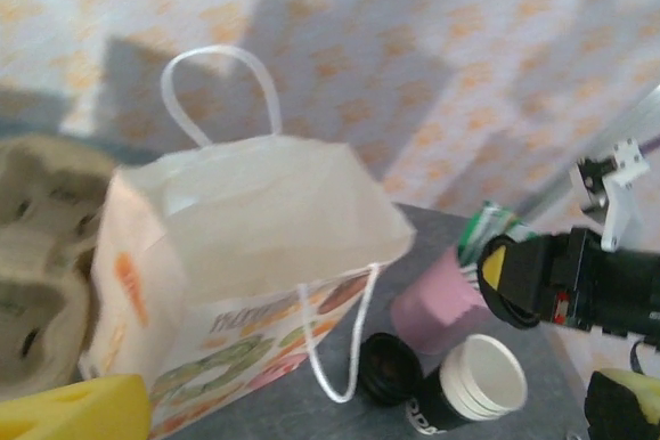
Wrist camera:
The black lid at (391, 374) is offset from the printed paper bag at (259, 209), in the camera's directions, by 13.6 centimeters to the right, 20.7 centimeters down and 15.5 centimeters forward.
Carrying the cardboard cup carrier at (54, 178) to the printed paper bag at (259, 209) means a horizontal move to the right in the frame.
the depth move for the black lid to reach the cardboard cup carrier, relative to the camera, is closer
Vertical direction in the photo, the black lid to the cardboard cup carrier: up.
